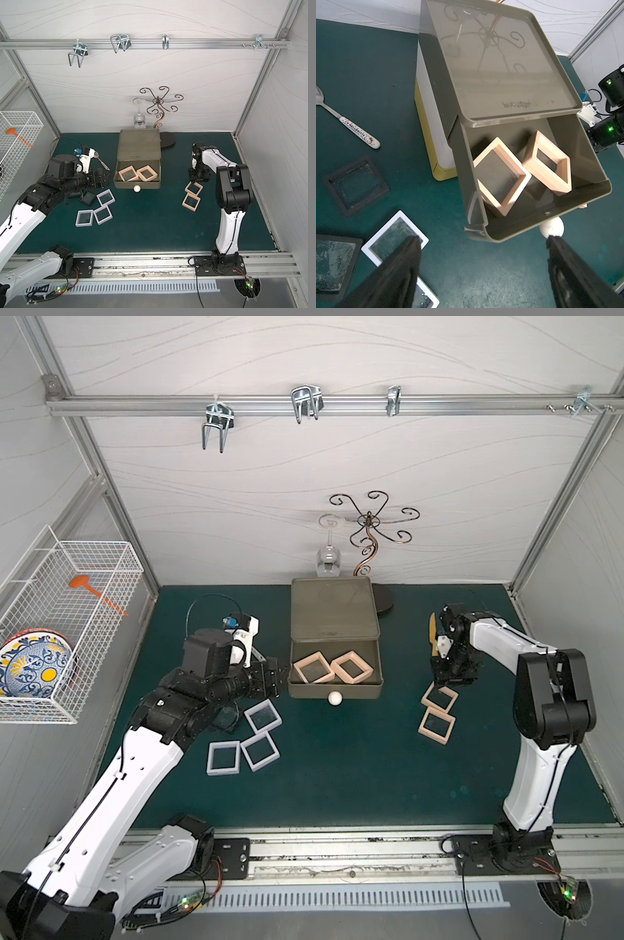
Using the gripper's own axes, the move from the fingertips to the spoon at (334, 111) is 27.4 centimeters to the left, 0.4 centimeters up and 24.7 centimeters forward.
